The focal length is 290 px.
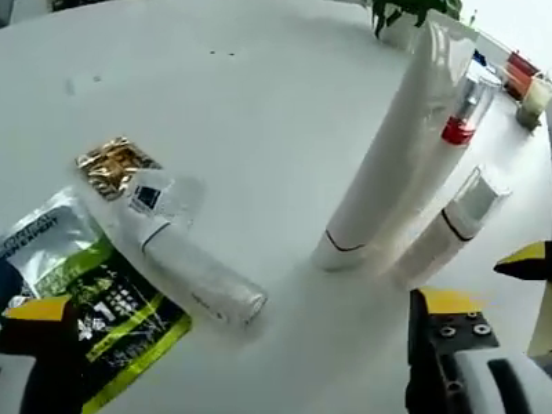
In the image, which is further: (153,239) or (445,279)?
(445,279)

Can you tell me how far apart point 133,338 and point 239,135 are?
228 mm

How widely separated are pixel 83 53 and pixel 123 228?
40.8 cm

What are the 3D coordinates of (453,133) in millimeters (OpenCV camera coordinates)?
(113, -41, 154)

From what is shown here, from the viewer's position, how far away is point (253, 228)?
236 mm

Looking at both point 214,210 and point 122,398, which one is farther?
point 214,210

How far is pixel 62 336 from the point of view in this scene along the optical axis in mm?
68

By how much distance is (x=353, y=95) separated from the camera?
433mm

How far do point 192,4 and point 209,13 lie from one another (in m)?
0.107

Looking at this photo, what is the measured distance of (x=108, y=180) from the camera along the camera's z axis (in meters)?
0.229

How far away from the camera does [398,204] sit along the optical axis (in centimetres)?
17.5

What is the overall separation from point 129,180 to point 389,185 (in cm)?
21.0

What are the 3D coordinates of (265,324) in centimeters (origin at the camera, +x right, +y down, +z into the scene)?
(-0.5, 8.1, 18.8)

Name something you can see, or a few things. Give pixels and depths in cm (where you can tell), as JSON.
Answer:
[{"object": "green-and-black sachet", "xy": [93, 309], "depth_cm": 15.9}, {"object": "gold foil packet", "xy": [116, 164], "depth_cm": 24.1}, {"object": "clear-capped white tube", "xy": [186, 262]}]

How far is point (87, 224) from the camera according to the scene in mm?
197

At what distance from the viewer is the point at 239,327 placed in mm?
183

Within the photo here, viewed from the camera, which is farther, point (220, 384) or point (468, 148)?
point (468, 148)

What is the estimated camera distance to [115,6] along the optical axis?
588 mm
